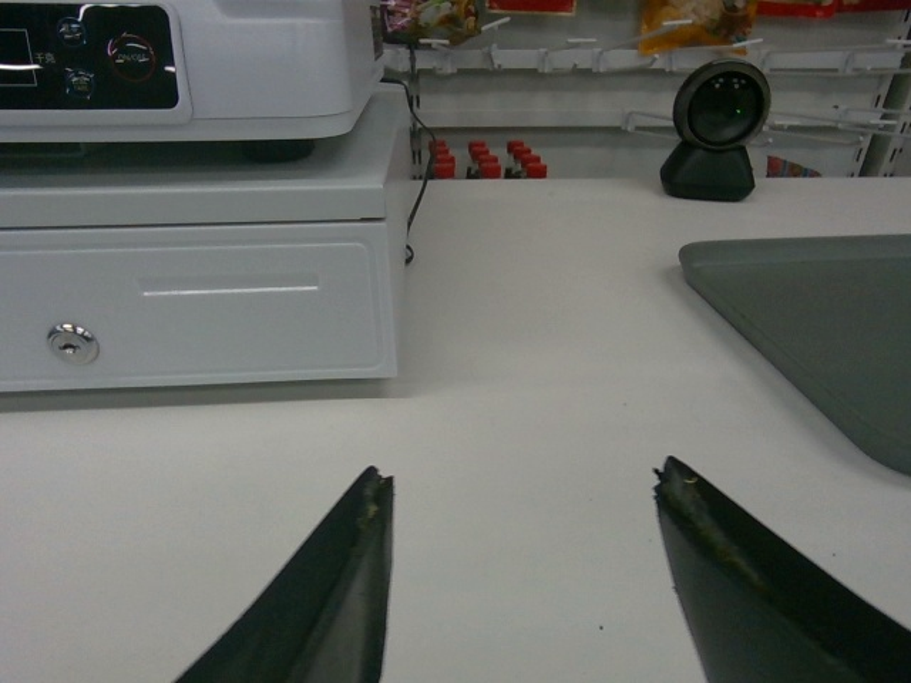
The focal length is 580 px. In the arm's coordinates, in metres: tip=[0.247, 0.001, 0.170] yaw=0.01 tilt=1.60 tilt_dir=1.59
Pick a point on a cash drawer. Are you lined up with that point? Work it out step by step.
Cash drawer: pixel (201, 292)
Going straight down, the gripper lands: below the picture
Offset right in the picture ≈ -0.127 m
Offset up in the picture ≈ 0.162 m
Picture right, in the arm's axes = (cos(yaw), sin(yaw)) = (cos(0.01), sin(0.01)) = (1.000, 0.010)
Picture up, in the arm's axes = (-sin(yaw), cos(yaw)) = (-0.010, 1.000)
Move = offset right × picture right + offset up × picture up = -0.127 × (1.000, 0.010) + 0.162 × (-0.010, 1.000) = (-0.129, 0.161) m
Goal = tip + move = (0.247, 0.001) + (-0.129, 0.161) = (0.118, 0.162) m
Distance to move = √((-0.129)² + 0.161²) = 0.206 m
Lined up (within 0.02 m)? 0.206 ≥ 0.02, so no
